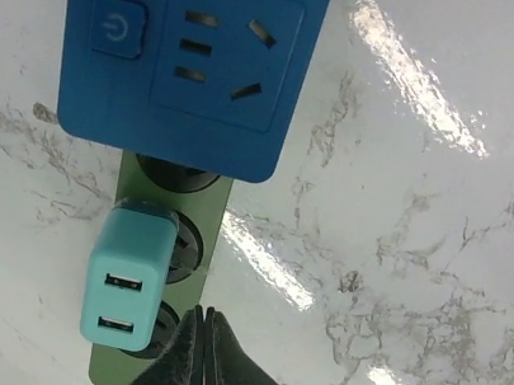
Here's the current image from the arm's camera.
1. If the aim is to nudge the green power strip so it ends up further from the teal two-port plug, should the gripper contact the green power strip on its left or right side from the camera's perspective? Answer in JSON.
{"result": "left"}
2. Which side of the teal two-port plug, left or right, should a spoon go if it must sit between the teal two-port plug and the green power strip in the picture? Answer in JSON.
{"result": "right"}
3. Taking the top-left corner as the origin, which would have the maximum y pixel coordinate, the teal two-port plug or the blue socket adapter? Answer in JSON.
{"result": "the teal two-port plug"}
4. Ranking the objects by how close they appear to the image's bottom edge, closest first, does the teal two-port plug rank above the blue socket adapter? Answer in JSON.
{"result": "yes"}
